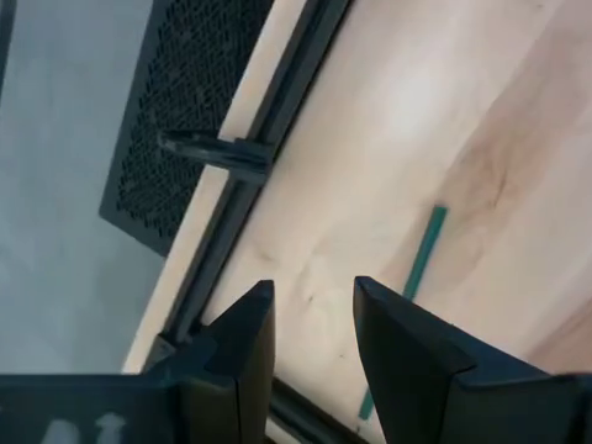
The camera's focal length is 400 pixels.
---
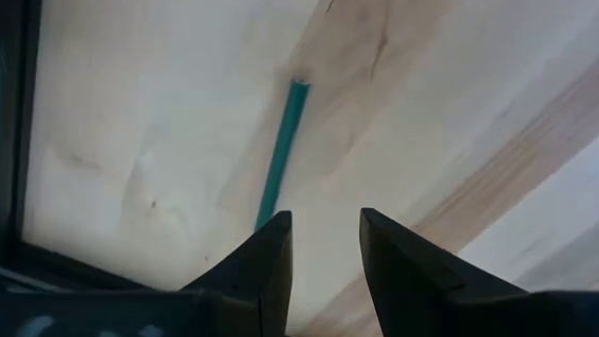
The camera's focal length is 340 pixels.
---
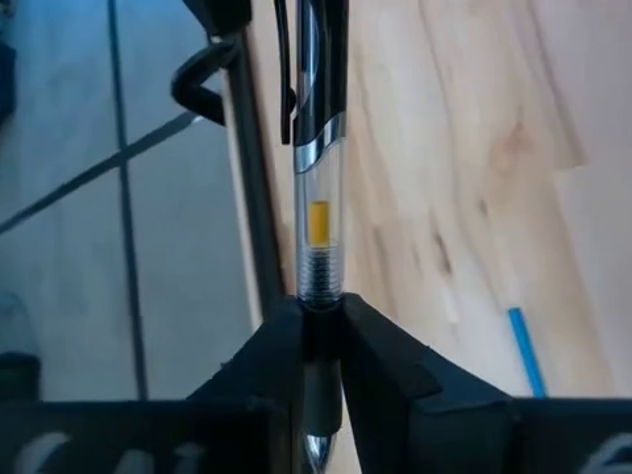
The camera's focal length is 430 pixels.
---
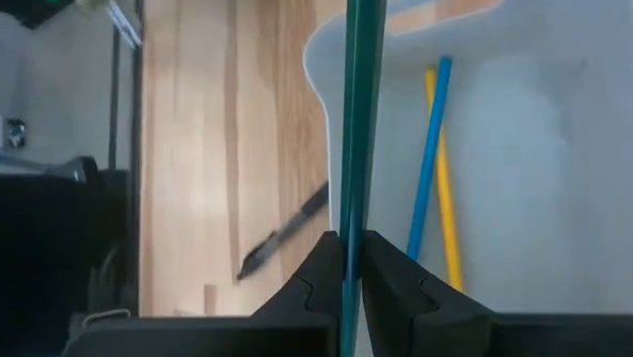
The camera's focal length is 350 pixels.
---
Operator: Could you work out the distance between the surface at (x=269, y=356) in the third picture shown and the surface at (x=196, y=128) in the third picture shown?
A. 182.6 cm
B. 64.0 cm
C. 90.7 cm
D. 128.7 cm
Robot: A.
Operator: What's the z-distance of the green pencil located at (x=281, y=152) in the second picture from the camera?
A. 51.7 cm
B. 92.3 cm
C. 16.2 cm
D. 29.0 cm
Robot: C.
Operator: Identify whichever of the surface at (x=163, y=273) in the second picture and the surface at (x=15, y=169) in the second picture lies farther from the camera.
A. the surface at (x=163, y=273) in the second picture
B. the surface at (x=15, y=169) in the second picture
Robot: A.
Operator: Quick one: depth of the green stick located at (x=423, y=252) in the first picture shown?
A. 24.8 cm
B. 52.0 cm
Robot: A.
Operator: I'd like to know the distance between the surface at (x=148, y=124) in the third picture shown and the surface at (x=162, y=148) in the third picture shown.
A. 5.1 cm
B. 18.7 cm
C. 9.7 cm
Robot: B.
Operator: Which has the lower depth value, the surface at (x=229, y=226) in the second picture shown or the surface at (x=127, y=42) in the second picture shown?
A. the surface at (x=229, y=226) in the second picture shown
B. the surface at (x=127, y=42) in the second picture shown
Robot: B.
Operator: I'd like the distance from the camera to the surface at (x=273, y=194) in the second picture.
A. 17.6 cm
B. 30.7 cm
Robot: A.
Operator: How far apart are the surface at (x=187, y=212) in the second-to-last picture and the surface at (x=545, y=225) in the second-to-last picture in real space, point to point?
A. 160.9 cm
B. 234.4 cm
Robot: A.
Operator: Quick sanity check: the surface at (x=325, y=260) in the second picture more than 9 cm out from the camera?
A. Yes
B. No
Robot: A.
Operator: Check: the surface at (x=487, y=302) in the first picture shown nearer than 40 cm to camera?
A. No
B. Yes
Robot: B.
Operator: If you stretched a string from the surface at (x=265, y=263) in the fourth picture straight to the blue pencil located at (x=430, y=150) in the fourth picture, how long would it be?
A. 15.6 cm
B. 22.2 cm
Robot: A.
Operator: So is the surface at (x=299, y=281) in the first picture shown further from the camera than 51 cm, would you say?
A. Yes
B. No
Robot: B.
